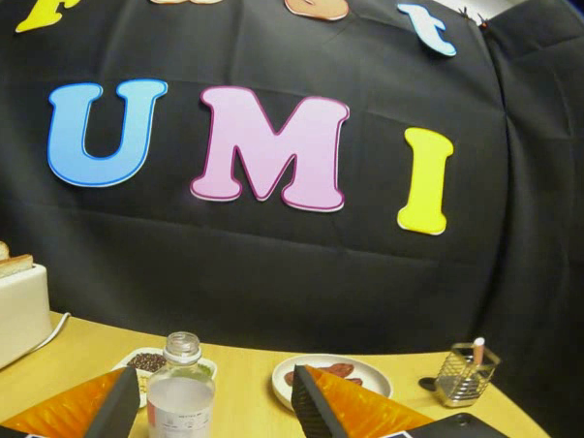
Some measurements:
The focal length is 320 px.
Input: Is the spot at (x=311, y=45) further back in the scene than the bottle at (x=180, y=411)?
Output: yes
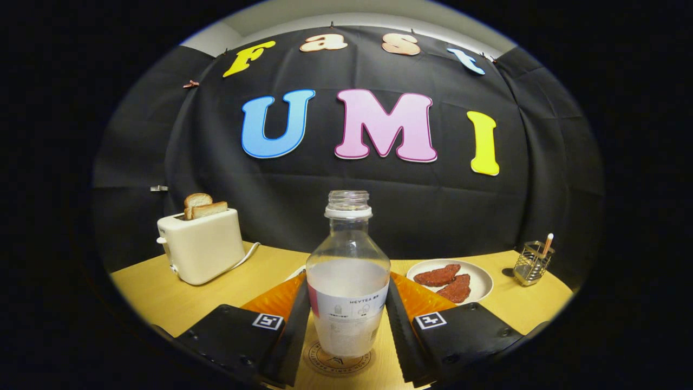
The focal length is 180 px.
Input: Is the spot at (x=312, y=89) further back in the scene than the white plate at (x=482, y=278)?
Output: yes
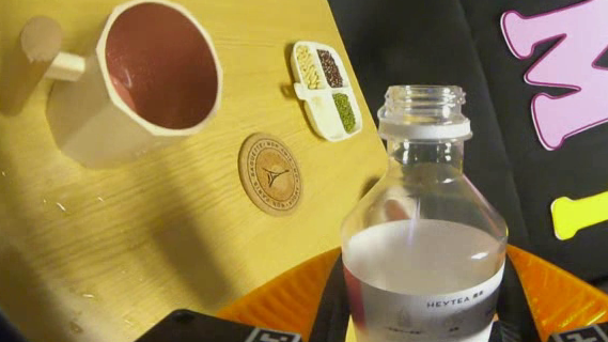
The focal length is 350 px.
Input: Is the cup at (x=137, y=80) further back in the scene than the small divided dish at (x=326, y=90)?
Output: no
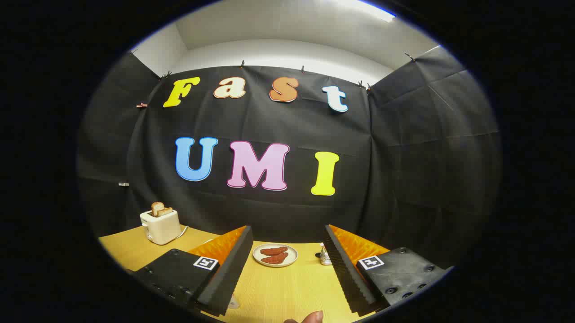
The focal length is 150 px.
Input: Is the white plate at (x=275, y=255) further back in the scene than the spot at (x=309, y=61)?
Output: no
